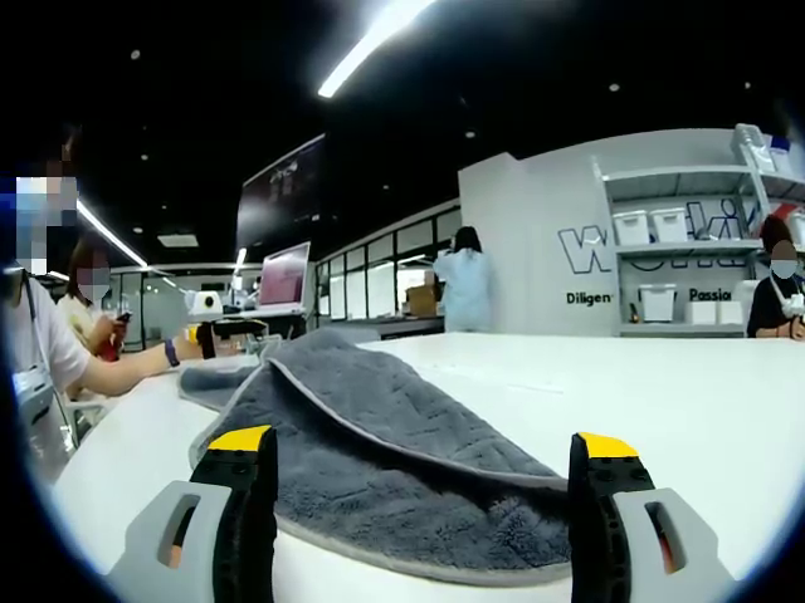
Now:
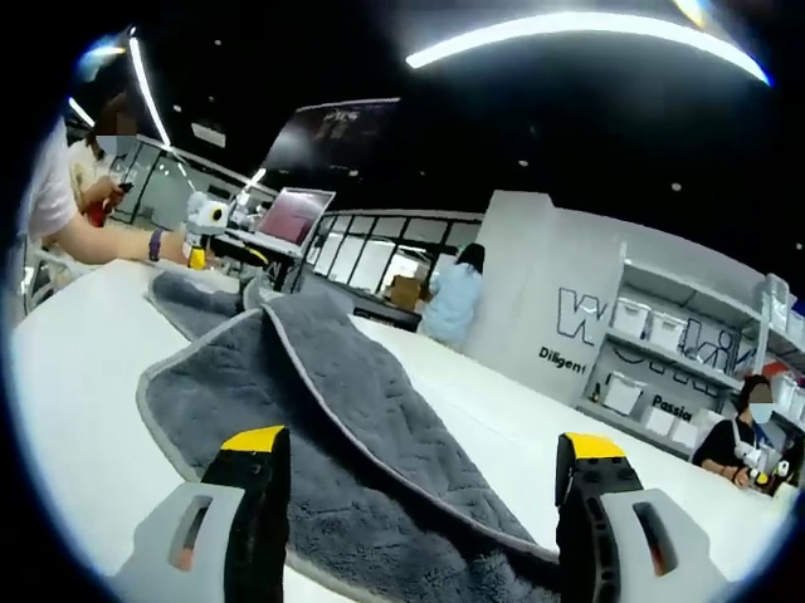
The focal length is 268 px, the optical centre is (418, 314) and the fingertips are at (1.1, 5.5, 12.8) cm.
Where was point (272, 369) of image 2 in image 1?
[290, 405]
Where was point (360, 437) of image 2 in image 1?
[370, 431]
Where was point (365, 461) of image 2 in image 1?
[376, 447]
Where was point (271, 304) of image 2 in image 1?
[273, 355]
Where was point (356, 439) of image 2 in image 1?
[366, 432]
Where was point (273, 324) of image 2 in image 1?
[279, 369]
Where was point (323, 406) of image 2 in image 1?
[335, 416]
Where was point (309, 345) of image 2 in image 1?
[313, 374]
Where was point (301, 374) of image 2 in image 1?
[312, 399]
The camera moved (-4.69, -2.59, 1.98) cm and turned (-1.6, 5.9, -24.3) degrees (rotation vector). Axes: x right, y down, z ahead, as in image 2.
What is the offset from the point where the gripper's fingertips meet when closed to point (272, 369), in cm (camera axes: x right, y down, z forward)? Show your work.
In image 1: (290, 405)
Lens distortion: too large to triangulate
Estimated depth ≈ 18.7 cm
Right of the camera ≈ -11.6 cm
Down from the camera ≈ 4.4 cm
From the fingertips = (right, down, depth) − fingertips = (-11.6, 4.4, 18.7) − (1.1, 5.5, 12.8) = (-12.7, -1.1, 5.9) cm
Would closing now pinch that exact spot? no
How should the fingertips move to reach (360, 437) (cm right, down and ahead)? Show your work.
In image 1: (370, 431)
Lens distortion: small
Corrected for the turn = (370, 431) rotated by (1.6, -5.9, 24.3) degrees = (298, 390)
Disparity in x = 298 − 360 = -62 px
Pixels from centre = 298 − 418 = -120 px
Depth = (focal length × move right − pixels from centre × move ahead) ÷ disparity = (268 × (-4.69) − (-120) × 1.98) ÷ (-62) = (-1256.92 − (-237.6)) ÷ (-62) = -1019.32 ÷ (-62) = 16.4 cm
Right of the camera ≈ -4.0 cm
Down from the camera ≈ 8.3 cm
From the fingertips = (right, down, depth) − fingertips = (-4.0, 8.3, 16.4) − (1.1, 5.5, 12.8) = (-5.1, 2.8, 3.6) cm
Would closing now pinch that exact spot? no
